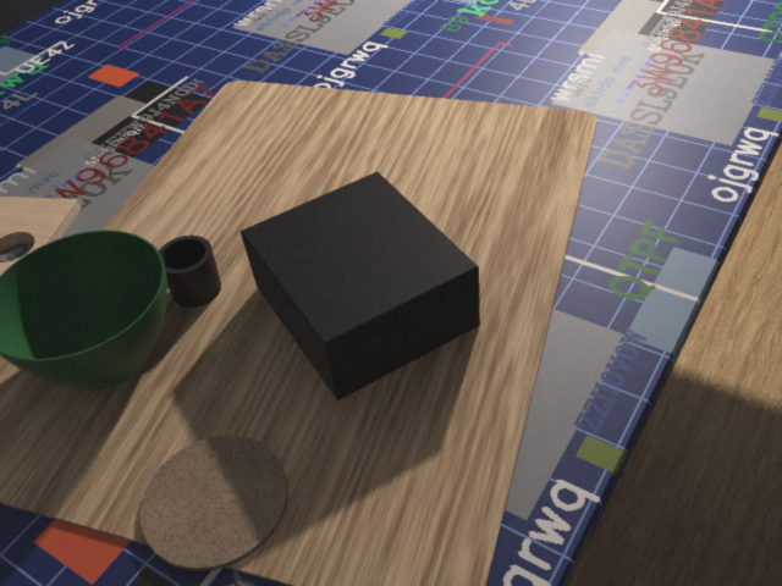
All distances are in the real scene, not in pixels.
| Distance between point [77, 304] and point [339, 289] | 20 centimeters |
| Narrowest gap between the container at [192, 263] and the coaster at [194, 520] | 12 centimeters |
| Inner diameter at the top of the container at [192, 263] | 3 centimeters |
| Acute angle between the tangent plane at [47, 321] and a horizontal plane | 62 degrees |
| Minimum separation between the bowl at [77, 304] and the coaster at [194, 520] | 7 centimeters |
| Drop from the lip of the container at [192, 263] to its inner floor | 3 centimeters |
